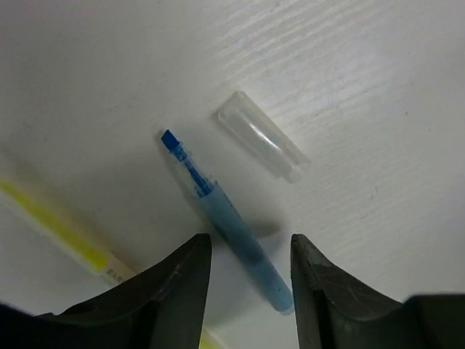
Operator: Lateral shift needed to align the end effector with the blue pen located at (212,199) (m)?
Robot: Left by 0.014 m
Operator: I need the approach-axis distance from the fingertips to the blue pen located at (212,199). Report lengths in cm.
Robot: 0.7 cm
